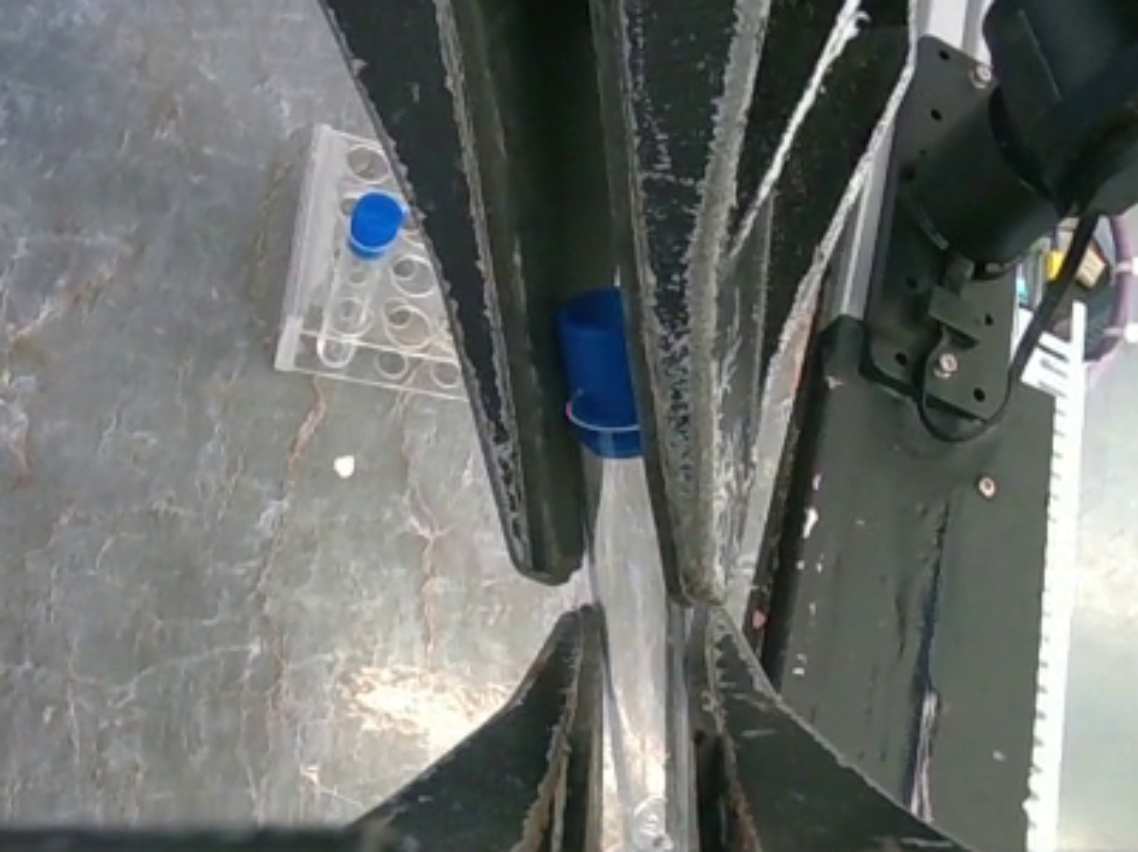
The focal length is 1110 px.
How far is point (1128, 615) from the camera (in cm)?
48.0
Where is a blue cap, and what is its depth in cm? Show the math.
Pixel: (598, 369)
Endpoints: (587, 293), (608, 455)
Apparent span = √((608 − 587)² + (455 − 293)²) = 163 px
Real span ≈ 1.8 cm
Distance from the camera = focal length × real span ÷ apparent span = 1110 × 1.8 ÷ 163 = 12.3 cm
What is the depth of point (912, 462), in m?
0.456
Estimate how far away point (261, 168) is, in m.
0.385
